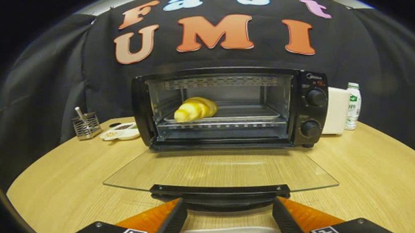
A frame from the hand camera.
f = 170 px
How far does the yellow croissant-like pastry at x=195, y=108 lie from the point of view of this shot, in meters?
0.301 m.

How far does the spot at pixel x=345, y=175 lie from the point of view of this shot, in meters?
0.196 m.

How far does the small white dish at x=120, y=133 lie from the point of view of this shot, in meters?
0.480 m.

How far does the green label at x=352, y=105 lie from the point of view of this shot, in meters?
0.371 m.

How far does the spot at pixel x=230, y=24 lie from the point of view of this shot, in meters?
0.687 m.

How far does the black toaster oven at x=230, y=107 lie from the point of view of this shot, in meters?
0.454 m.

